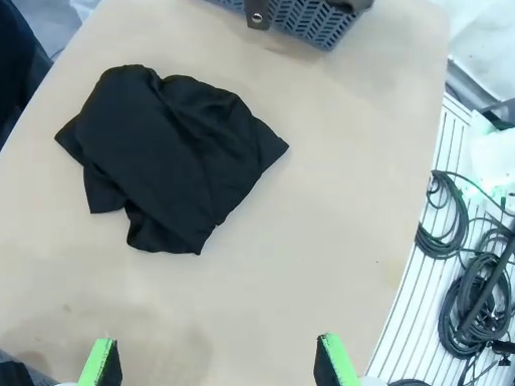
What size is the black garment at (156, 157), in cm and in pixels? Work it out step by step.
Actual size: about 19.9 cm
Endpoints: (111, 211), (214, 88)
Size in the image = sqrt((214 - 111)^2 + (211 - 88)^2) = 160 px
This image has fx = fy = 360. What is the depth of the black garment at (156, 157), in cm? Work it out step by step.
Depth = focal length * actual size / size in the image = 360 * 19.9 / 160 = 44.8 cm
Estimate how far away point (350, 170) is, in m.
0.49
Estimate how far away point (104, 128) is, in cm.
41.8
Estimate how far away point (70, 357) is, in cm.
42.6
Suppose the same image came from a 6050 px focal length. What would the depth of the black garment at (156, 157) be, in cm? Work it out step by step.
Depth = focal length * actual size / size in the image = 6050 * 19.9 / 160 = 752.5 cm
